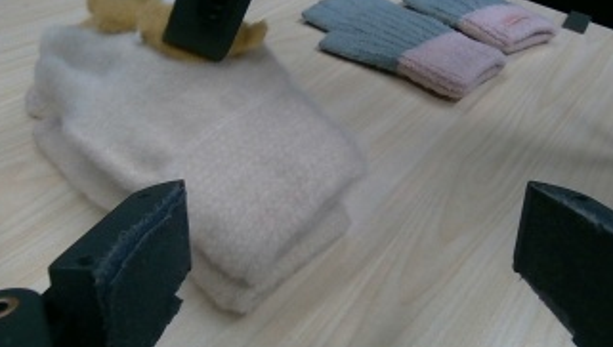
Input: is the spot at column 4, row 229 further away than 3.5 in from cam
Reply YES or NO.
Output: YES
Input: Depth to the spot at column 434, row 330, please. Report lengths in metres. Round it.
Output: 0.17
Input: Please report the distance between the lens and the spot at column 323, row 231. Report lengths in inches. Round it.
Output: 7
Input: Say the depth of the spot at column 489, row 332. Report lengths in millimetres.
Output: 168
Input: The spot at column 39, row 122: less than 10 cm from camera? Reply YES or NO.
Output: NO
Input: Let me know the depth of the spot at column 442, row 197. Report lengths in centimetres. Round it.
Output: 22
